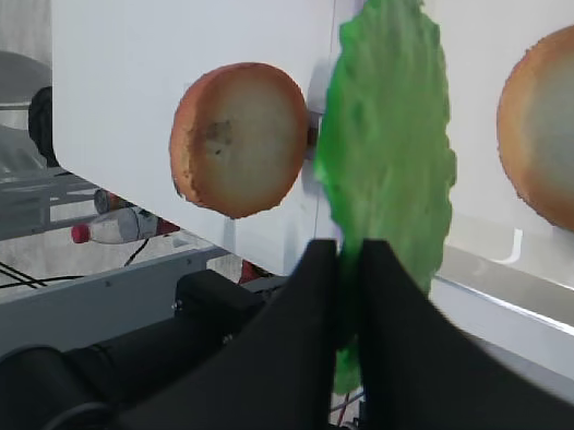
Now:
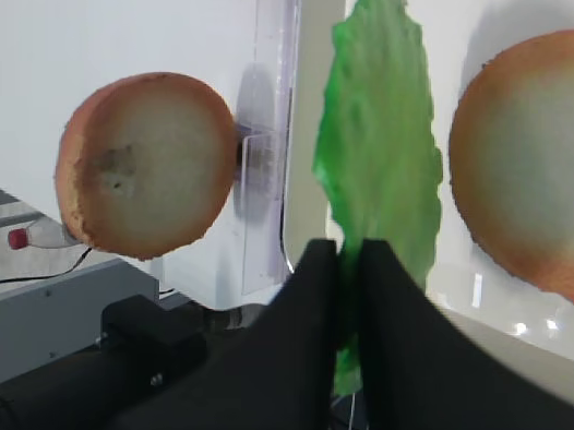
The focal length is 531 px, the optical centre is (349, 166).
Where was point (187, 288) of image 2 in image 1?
[256, 258]
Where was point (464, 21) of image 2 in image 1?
[510, 16]
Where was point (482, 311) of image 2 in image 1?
[522, 261]
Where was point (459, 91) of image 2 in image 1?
[506, 74]
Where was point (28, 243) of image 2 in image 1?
[90, 238]
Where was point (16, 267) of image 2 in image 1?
[62, 273]
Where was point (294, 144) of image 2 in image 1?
hidden
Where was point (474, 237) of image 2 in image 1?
[519, 194]
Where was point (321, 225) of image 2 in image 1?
hidden
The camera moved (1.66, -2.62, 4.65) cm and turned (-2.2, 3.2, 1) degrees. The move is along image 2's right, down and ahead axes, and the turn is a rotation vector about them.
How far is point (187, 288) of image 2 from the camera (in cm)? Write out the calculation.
In image 1: (256, 258)
Lens distortion: small
Corrected for the turn = (256, 258) rotated by (2.2, -3.2, -1) degrees = (227, 240)
Disparity in y = 240 - 288 = -48 px
Pixels from centre = 240 - 166 = 74 px
Depth = (focal length * move down - pixels from centre * move ahead) / disparity = (531 * (-2.62) - 74 * 4.65) / (-48) = (-1391.22 - 344.1) / (-48) = -1735.32 / (-48) = 36.2 cm
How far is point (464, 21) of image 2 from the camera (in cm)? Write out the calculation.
In image 1: (510, 16)
Lens distortion: small
Corrected for the turn = (510, 16) rotated by (2.2, -3.2, -1) degrees = (477, -6)
Disparity in y = -6 - 21 = -27 px
Pixels from centre = -6 - 166 = -172 px
Depth = (focal length * move down - pixels from centre * move ahead) / disparity = (531 * (-2.62) - (-172) * 4.65) / (-27) = (-1391.22 - (-799.8)) / (-27) = -591.42 / (-27) = 21.9 cm
